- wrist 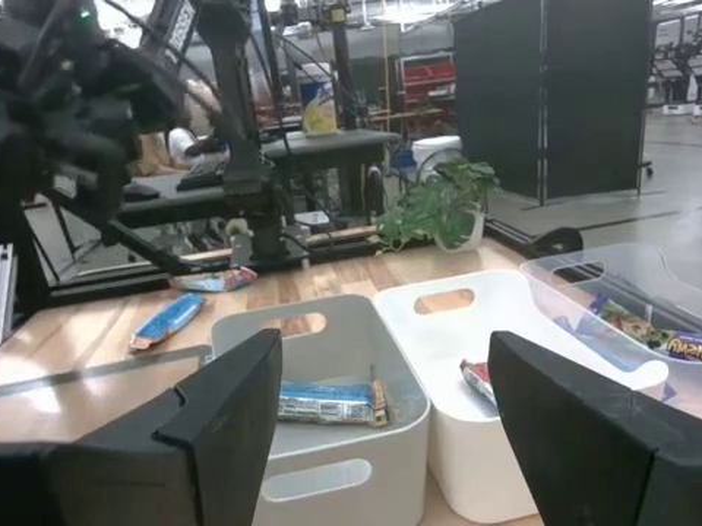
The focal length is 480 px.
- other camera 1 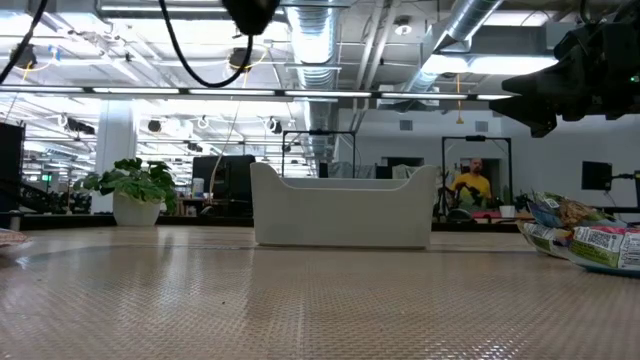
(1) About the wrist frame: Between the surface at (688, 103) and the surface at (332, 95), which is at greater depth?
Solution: the surface at (688, 103)
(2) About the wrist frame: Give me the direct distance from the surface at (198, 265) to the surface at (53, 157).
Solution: 1.4 feet
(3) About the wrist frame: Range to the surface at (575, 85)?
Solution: 10.8 feet
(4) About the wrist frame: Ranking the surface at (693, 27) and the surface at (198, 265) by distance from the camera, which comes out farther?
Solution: the surface at (693, 27)
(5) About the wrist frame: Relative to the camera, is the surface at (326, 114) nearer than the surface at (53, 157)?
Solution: no
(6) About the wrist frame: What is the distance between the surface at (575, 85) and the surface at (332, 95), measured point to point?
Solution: 8.0 feet
